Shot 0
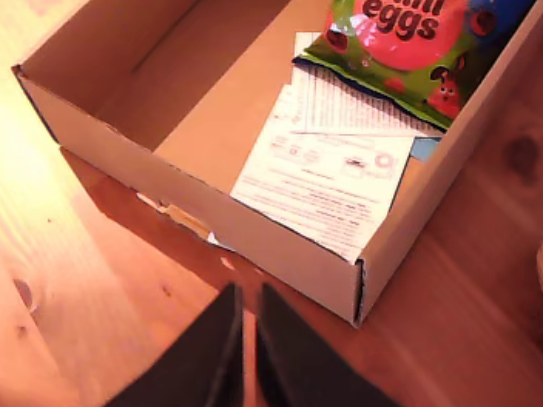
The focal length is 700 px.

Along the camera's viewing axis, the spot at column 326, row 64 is 0.399 m out.
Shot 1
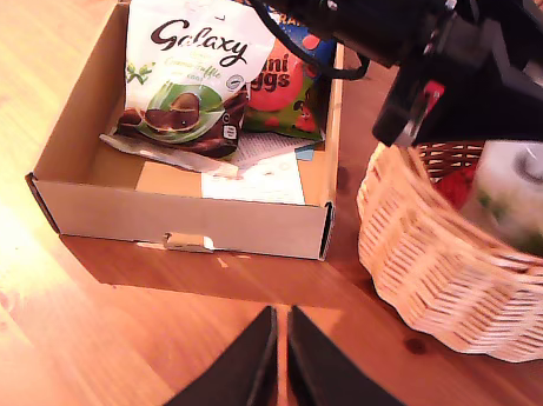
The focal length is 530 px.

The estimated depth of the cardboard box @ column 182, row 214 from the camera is 0.354 m.
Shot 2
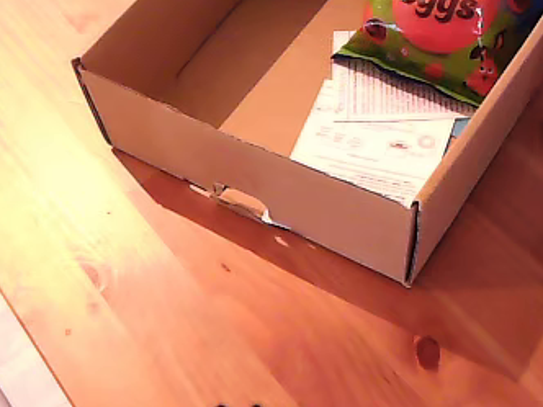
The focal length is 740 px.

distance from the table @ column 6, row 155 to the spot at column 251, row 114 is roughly 0.150 m
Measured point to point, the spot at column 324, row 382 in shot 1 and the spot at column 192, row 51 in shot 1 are 0.361 m apart.
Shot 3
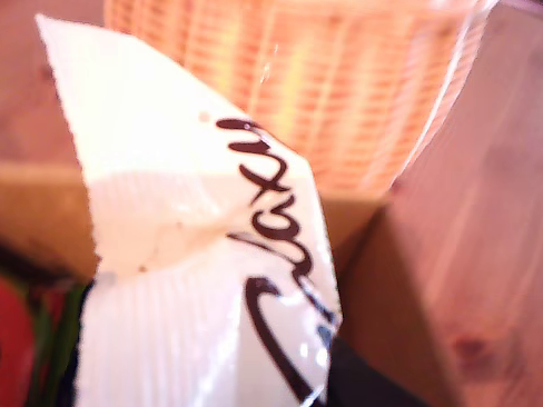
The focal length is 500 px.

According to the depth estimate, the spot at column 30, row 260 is 0.188 m from the camera.
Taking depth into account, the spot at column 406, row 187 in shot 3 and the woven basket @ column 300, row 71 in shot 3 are 0.140 m apart.
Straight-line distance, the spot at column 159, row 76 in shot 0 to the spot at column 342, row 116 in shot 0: 0.111 m.
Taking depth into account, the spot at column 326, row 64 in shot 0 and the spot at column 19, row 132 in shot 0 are 0.182 m apart.
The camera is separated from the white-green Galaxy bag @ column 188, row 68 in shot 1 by 0.414 m.
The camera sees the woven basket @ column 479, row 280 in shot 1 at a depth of 0.269 m.
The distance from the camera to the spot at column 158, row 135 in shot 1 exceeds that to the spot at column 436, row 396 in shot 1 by 0.090 m.
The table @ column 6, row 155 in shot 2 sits 0.443 m from the camera.
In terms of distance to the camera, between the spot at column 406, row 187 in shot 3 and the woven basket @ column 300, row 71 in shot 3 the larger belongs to the spot at column 406, row 187 in shot 3.
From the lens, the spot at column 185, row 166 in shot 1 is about 0.433 m away.
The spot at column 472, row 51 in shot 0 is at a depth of 0.357 m.
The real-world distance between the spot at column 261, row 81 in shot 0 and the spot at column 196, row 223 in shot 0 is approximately 0.106 m.
